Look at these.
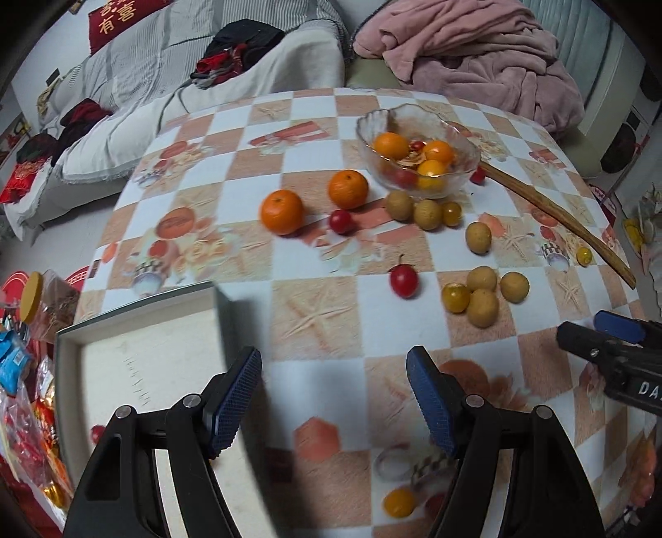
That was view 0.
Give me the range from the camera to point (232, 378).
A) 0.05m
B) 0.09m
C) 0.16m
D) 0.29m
B
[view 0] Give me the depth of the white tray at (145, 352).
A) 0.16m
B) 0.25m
A
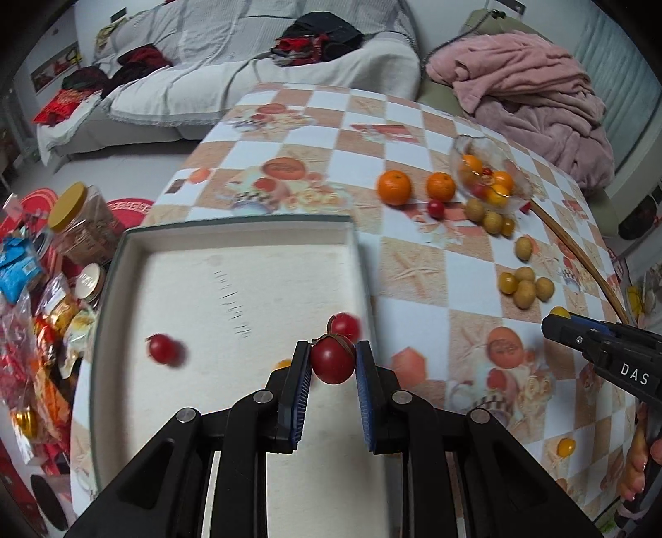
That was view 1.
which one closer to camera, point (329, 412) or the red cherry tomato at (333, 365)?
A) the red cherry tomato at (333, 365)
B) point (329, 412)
A
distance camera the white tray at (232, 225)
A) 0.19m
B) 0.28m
A
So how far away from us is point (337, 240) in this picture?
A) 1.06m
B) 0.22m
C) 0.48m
B
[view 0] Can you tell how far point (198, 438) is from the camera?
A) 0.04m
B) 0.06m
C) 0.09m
B
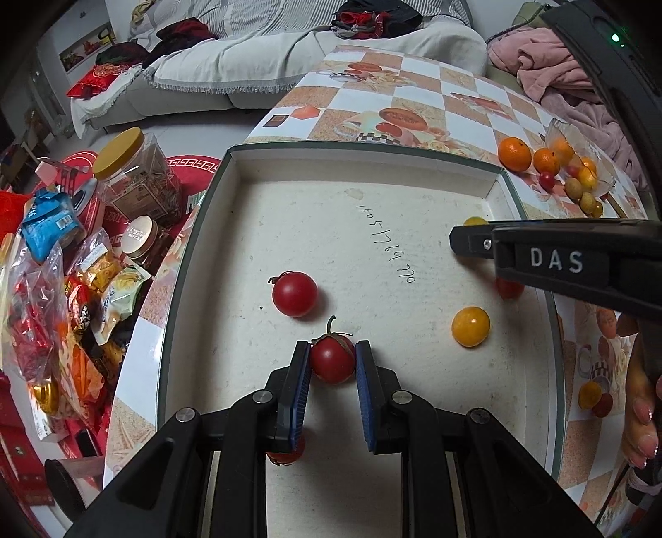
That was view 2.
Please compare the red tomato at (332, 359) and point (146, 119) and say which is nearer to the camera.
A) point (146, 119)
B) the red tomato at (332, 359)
B
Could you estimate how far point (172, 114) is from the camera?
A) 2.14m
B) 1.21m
B
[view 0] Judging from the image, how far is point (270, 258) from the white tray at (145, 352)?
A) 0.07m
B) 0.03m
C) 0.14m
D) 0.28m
C
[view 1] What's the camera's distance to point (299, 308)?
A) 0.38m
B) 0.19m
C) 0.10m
B
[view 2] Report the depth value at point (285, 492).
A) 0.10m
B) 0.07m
A
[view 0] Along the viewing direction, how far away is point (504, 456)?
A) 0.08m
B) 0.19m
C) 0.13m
C
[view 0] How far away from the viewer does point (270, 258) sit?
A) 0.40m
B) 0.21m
B
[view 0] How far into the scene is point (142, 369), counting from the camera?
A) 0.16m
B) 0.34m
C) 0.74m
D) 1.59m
A
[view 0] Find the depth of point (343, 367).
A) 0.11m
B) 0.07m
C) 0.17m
C
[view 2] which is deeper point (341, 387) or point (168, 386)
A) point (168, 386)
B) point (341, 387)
B
